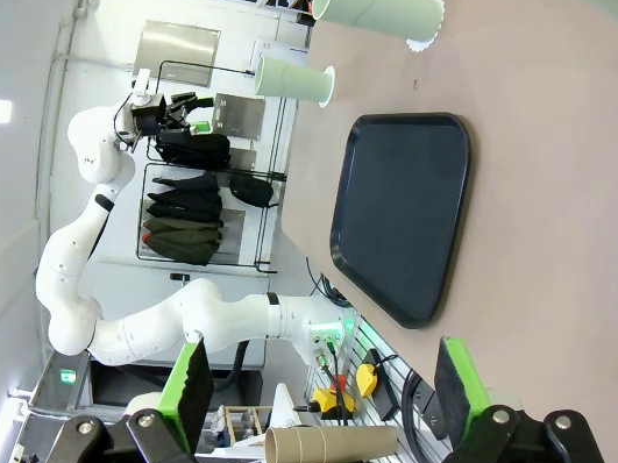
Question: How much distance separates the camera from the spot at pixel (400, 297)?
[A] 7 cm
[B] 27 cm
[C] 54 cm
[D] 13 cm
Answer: [C]

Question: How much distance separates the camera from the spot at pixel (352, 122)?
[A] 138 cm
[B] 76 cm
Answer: [B]

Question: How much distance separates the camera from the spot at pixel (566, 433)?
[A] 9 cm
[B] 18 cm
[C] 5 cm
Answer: [A]

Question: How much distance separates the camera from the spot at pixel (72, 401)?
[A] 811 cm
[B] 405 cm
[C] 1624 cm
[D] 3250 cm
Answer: [B]

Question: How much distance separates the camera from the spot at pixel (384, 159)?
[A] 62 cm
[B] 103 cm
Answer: [A]

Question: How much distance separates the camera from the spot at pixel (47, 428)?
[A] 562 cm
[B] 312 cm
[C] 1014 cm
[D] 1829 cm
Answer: [B]

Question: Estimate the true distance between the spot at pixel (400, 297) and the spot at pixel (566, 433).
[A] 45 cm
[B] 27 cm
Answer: [A]

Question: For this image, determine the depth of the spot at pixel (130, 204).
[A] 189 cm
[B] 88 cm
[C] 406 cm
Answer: [C]

